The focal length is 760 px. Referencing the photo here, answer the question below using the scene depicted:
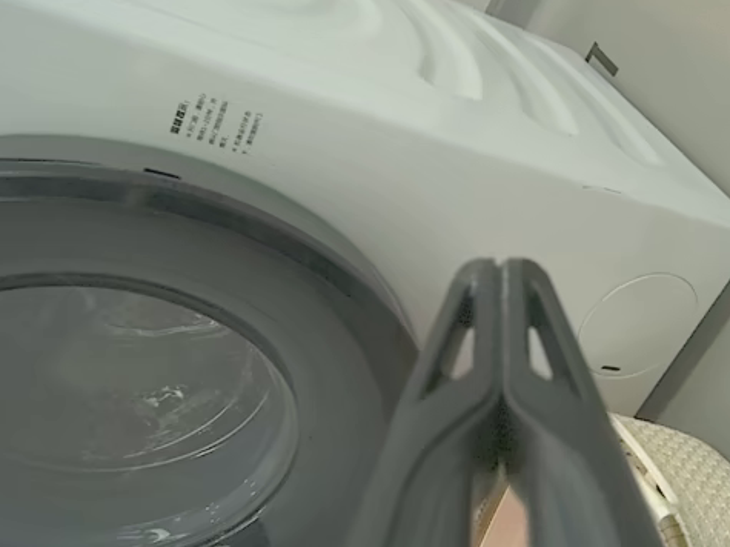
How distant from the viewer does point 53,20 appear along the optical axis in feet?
1.177

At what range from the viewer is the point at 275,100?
0.393 m

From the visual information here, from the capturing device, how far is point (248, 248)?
0.398 m

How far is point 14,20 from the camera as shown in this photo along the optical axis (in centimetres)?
35.6

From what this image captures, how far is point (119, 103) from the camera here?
0.382 m

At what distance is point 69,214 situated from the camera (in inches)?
14.83

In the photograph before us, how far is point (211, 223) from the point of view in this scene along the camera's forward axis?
0.385 meters

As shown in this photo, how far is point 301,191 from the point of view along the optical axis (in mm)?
424
